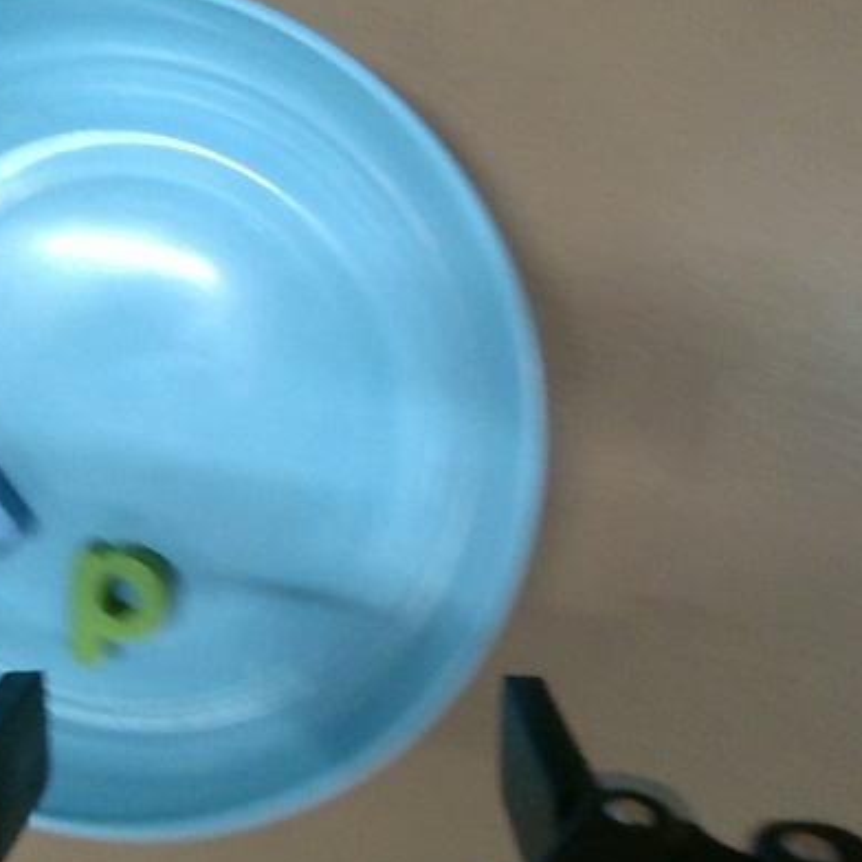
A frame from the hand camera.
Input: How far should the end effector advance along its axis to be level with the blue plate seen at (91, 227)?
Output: 48 mm.
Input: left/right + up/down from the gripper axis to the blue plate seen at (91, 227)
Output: 46 mm left / 101 mm up.
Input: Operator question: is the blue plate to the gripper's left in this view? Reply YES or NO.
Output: YES.
